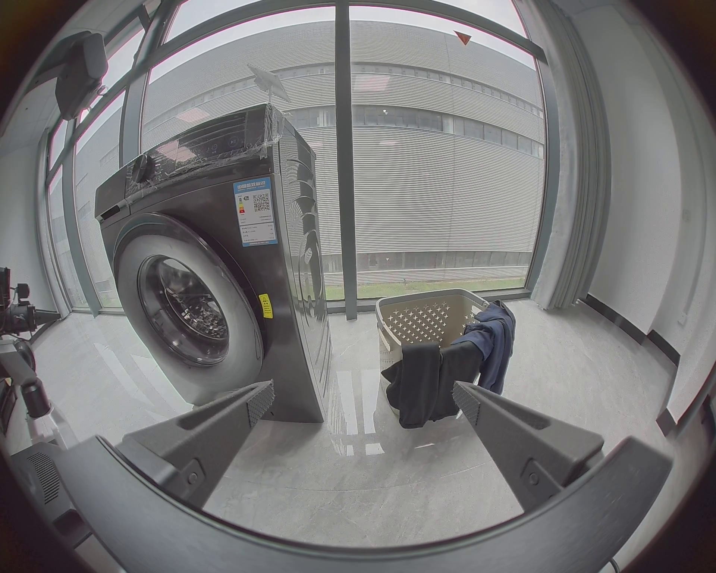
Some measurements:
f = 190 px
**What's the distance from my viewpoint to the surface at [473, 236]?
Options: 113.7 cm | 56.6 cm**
113.7 cm

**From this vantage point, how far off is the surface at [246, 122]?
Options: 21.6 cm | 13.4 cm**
21.6 cm

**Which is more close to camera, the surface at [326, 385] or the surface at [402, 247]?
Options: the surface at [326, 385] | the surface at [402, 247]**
the surface at [326, 385]

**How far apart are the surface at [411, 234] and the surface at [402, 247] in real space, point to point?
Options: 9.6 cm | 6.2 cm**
9.6 cm

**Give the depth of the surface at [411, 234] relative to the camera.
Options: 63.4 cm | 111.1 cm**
111.1 cm

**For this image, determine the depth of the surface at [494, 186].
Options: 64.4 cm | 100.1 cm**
100.1 cm

